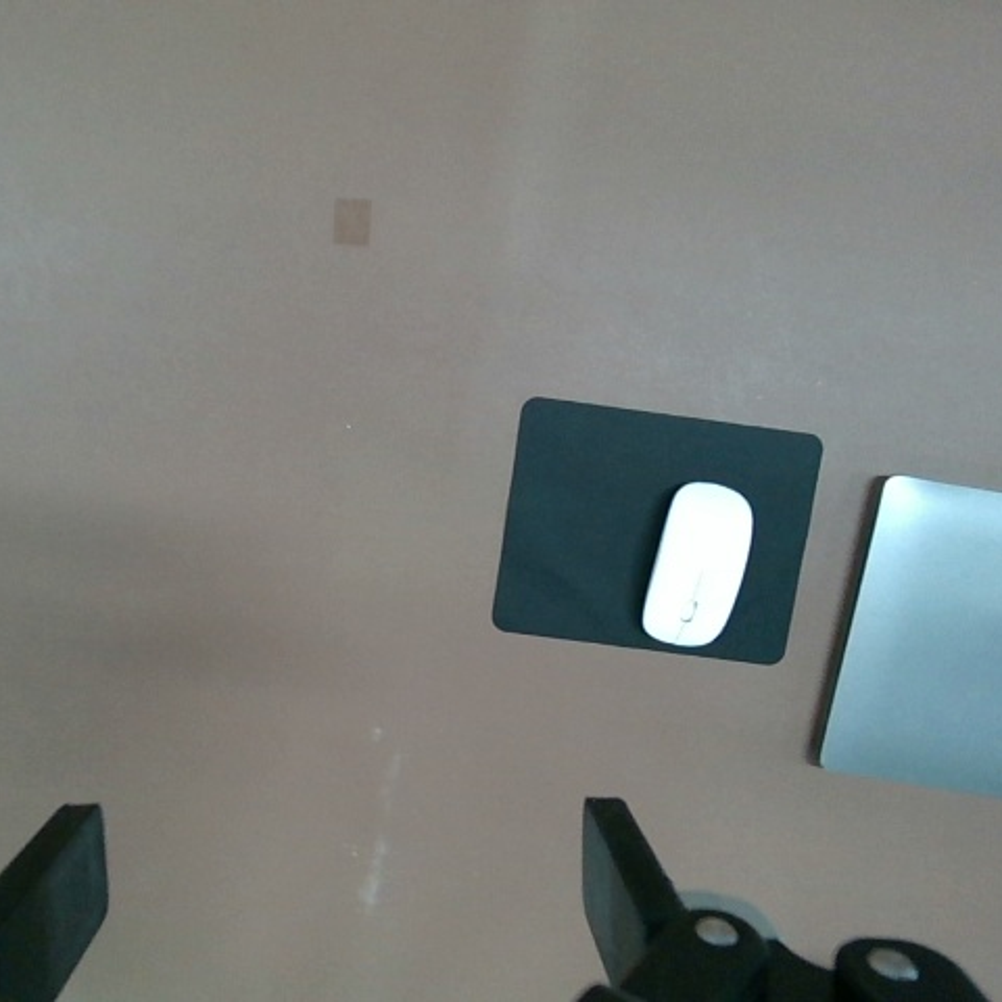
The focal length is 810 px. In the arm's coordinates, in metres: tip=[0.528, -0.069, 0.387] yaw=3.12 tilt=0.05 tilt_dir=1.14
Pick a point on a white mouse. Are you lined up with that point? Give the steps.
White mouse: at (700, 562)
Spot straight below the gripper: (395, 524)
Gap right in the picture ≈ 0.208 m
Gap up in the picture ≈ -0.029 m
Picture right, in the arm's axes = (cos(yaw), sin(yaw)) = (cos(3.12), sin(3.12)) = (-1.000, 0.022)
Picture up, in the arm's axes = (-sin(yaw), cos(yaw)) = (-0.022, -1.000)
Move = gap right × picture right + gap up × picture up = 0.208 × (-1.000, 0.022) + (-0.029) × (-0.022, -1.000) = (-0.207, 0.034) m
Goal = tip + move = (0.528, -0.069) + (-0.207, 0.034) = (0.321, -0.035) m
Length of the move = √((-0.207)² + 0.034²) = 0.210 m
Lined up (within 0.02 m)? 0.210 ≥ 0.02, so no
